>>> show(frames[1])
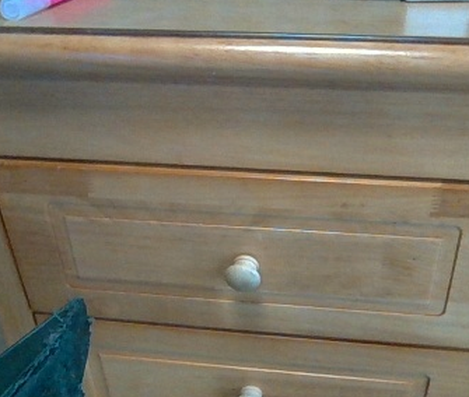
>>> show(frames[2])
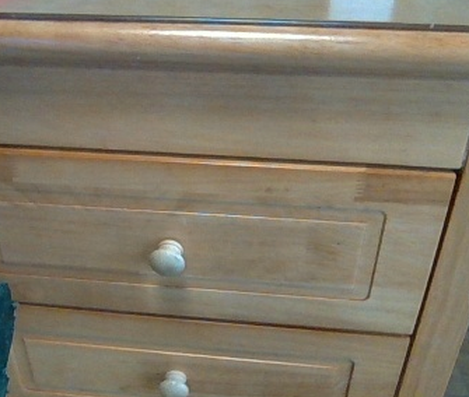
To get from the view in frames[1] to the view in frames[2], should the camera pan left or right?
right

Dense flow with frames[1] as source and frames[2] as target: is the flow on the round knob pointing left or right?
left

